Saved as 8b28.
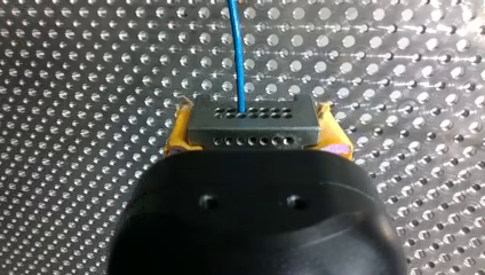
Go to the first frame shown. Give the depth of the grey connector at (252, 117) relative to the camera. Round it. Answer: 12 cm
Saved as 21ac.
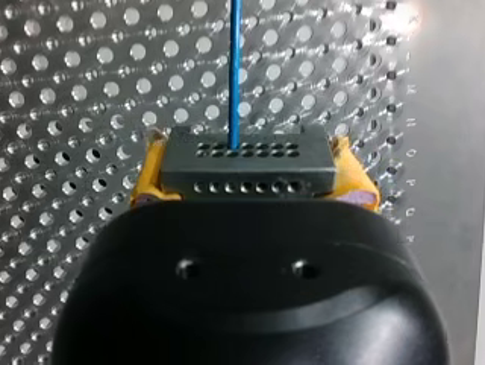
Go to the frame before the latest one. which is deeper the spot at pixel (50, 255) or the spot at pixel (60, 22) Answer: the spot at pixel (50, 255)
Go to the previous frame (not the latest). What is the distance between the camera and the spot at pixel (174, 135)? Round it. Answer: 12 cm
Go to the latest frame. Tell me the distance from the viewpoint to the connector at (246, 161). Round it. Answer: 11 cm
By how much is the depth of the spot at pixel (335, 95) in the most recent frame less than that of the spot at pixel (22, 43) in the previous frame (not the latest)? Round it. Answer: 7 cm
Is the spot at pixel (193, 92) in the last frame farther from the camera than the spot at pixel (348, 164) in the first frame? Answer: yes
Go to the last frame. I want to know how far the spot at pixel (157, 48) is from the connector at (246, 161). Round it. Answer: 18 cm
